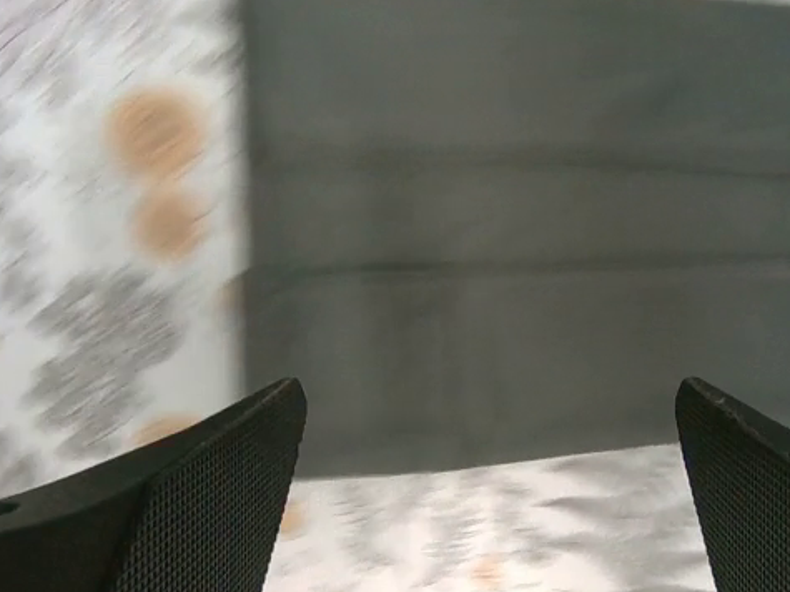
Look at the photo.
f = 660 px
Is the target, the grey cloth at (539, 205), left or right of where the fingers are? right
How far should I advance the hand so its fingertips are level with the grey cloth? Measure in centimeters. 17.0 cm
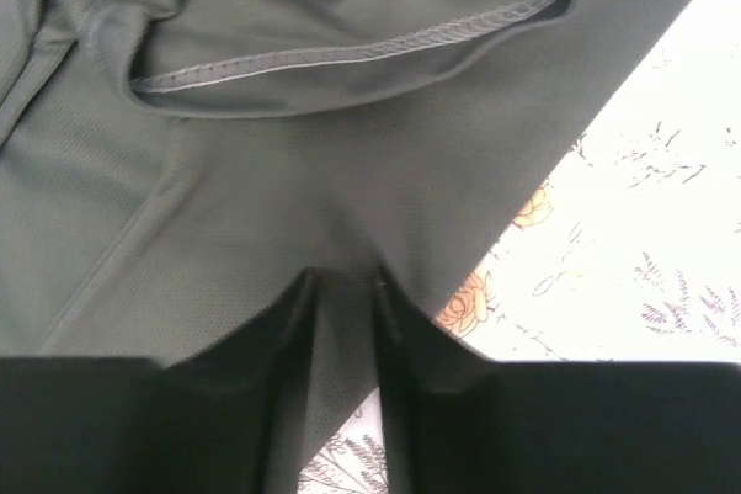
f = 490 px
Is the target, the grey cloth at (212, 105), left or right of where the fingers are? left
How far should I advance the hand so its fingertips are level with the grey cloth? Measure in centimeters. 3.2 cm
